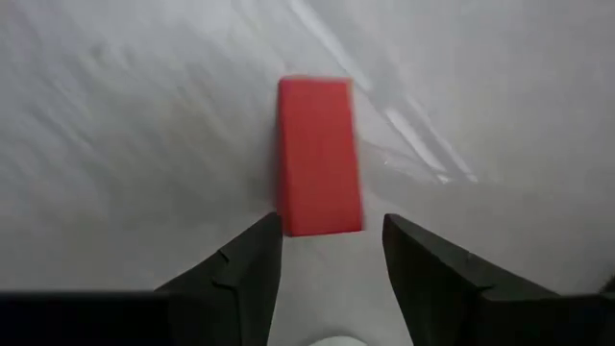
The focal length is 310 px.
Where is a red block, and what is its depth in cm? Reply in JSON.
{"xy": [319, 188], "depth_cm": 10.8}
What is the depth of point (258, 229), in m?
0.09
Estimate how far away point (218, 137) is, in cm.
12.1
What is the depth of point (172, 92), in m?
0.11
